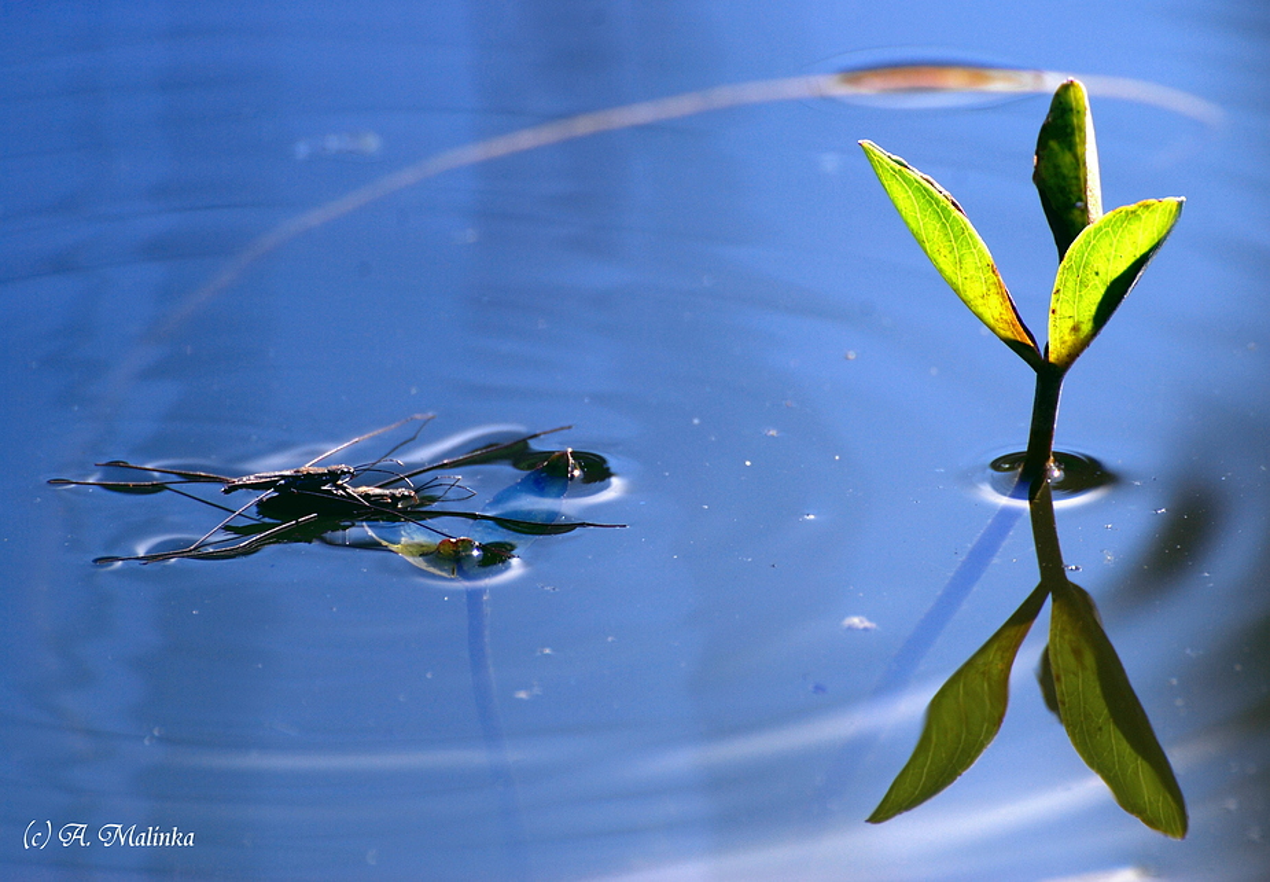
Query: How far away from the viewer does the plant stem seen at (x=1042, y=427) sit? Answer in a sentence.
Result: The plant stem seen at (x=1042, y=427) sits about 123mm away.
